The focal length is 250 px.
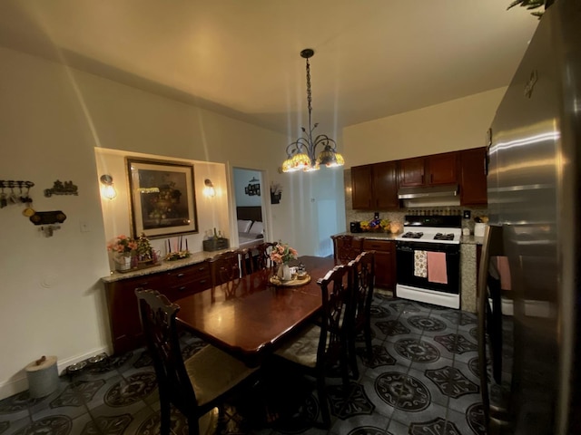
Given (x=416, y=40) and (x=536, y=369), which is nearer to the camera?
(x=536, y=369)

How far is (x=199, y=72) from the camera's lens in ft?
7.99

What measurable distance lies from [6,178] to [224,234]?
2.31 metres

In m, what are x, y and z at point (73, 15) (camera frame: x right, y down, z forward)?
(-1.46, -1.37, 1.68)

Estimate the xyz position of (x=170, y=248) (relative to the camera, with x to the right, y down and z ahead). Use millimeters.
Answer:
(-1641, 427, 3389)

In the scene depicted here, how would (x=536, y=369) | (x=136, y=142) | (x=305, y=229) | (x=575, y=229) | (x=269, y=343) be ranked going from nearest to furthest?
(x=575, y=229), (x=536, y=369), (x=269, y=343), (x=136, y=142), (x=305, y=229)

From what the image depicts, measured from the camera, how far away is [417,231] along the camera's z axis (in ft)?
12.3

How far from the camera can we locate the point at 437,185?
3.54 meters

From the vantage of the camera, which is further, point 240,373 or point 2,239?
point 2,239

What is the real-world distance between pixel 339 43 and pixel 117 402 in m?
3.38

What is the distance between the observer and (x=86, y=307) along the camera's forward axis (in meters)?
2.40

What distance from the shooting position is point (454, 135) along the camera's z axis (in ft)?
11.3

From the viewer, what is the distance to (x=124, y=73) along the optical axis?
7.95 ft

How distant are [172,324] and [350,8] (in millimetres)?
2256

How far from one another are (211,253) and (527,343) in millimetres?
3388

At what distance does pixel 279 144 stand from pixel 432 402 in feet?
13.4

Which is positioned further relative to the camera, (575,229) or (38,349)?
(38,349)

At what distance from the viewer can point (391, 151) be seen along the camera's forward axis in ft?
13.0

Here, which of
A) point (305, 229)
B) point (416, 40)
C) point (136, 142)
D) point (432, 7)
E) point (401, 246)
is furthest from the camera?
point (305, 229)

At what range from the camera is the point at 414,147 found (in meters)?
3.75

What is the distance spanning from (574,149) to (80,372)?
11.0 ft

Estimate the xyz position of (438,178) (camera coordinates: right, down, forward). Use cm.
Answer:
(208, -54, 351)

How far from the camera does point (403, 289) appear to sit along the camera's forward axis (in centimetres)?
349
